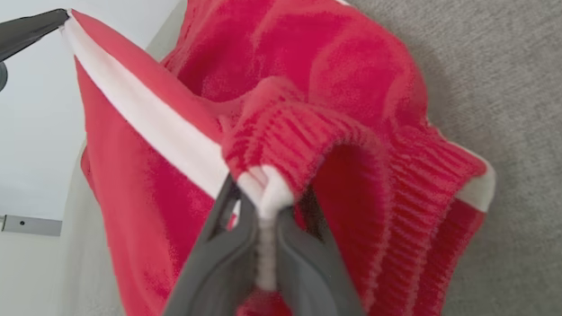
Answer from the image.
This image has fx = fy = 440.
pixel (255, 45) distance to camera: 19.9 cm
camera-nearest of pixel (510, 218) and pixel (283, 211): Pixel (283, 211)
distance camera to pixel (539, 119): 11.6 cm
